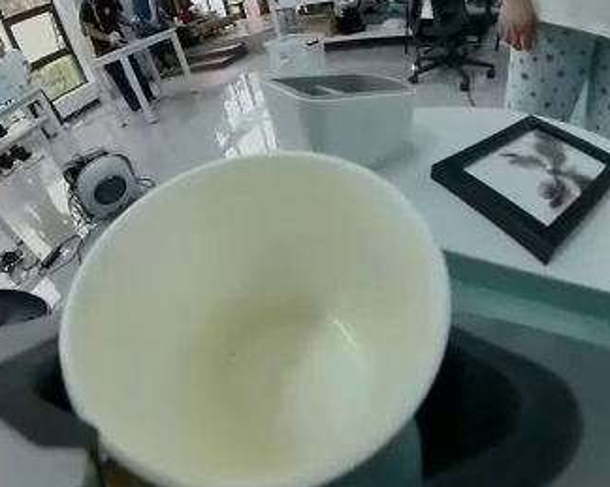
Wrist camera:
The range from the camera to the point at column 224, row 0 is 387.1 centimetres.
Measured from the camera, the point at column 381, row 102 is 20.7 centimetres away.
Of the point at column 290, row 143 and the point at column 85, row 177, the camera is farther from the point at column 85, row 177.
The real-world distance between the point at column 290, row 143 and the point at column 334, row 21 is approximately 323.0 centimetres.
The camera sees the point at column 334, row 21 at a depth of 249.8 centimetres.
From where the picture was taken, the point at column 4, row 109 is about 98.9 centimetres away.
